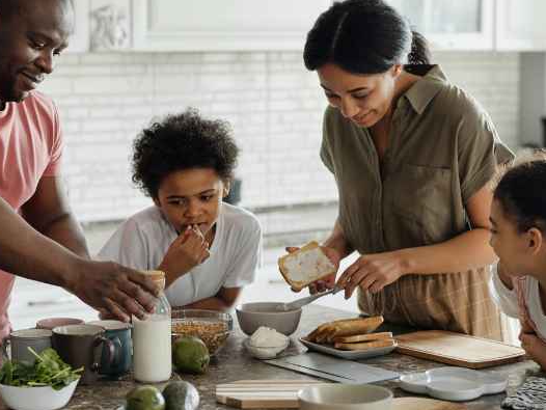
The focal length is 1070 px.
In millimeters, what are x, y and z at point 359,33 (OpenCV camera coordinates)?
(206, -408, 2573)

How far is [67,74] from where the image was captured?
4.65 m

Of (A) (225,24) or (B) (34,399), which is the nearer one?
(B) (34,399)

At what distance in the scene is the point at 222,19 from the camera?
14.6ft

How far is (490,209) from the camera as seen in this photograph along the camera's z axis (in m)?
2.55

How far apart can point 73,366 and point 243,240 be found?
0.93m

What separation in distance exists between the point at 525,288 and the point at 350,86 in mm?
639

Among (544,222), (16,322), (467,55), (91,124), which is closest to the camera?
(544,222)

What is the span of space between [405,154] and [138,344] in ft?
3.24

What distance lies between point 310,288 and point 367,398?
3.03 ft

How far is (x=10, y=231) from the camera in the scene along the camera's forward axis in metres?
2.08

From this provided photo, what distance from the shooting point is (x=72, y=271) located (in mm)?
2072

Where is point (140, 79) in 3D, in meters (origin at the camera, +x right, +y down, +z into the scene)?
(-0.60, -0.57, 4.86)

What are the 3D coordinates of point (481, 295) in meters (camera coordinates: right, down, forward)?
(0.56, 0.24, 2.89)

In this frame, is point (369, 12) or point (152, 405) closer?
point (152, 405)

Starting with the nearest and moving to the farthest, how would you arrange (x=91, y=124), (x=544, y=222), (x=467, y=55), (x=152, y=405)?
(x=152, y=405) → (x=544, y=222) → (x=91, y=124) → (x=467, y=55)

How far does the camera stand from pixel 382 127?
9.43ft

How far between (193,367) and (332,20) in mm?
935

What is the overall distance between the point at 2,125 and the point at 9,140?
0.13ft

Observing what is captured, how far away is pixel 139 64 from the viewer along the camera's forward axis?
4.84m

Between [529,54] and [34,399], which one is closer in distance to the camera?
[34,399]

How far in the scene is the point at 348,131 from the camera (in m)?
2.94

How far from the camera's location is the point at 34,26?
2261mm
